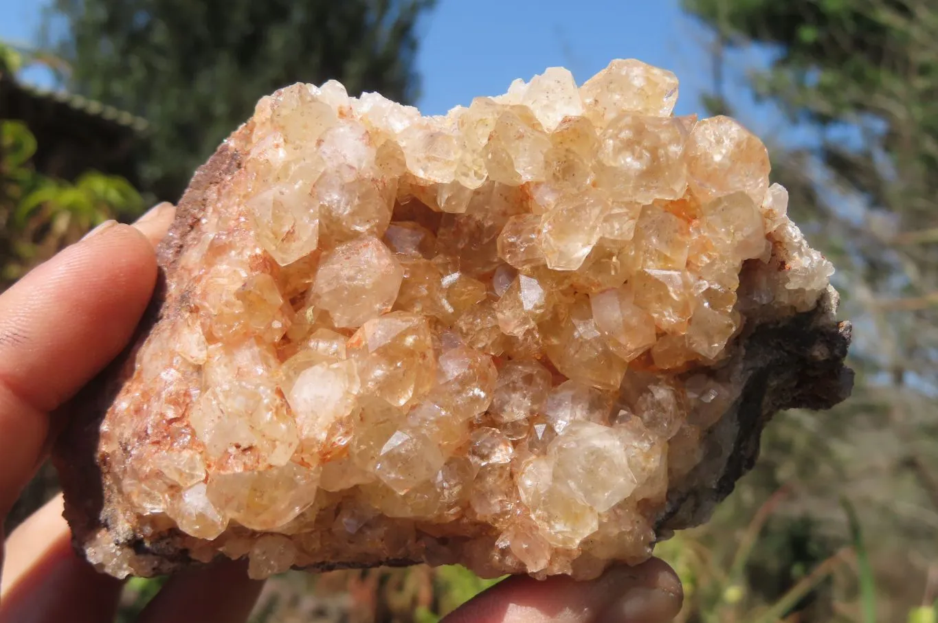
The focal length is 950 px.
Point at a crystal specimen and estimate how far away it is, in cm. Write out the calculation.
Pixel: (457, 336)
Opposite edges: (69, 432), (822, 257)
Apparent size = sqrt((822 - 69)^2 + (432 - 257)^2) = 773 px
Real size: about 10.7 cm
Depth = focal length * real size / apparent size = 950 * 10.7 / 773 = 13.2 cm
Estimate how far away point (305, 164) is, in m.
0.131
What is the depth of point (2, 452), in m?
0.140
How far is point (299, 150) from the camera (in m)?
0.135
